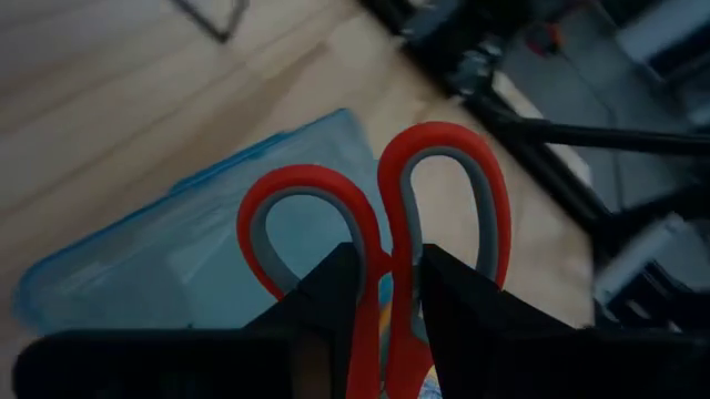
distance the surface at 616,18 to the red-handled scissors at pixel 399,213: 240.8 inches.
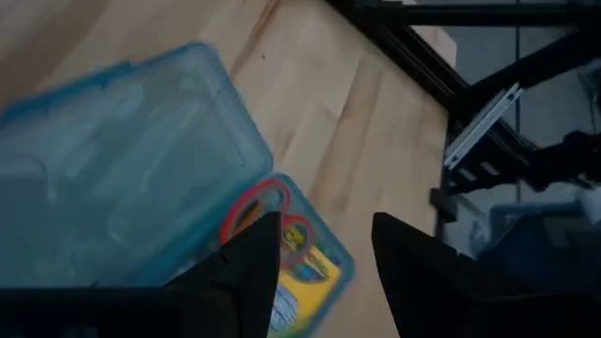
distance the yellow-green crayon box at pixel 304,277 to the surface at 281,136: 6.0 inches.
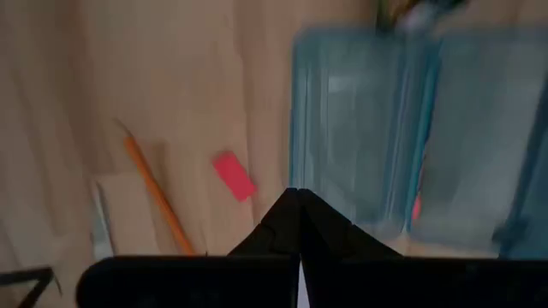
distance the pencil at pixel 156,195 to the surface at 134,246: 2.1 inches.
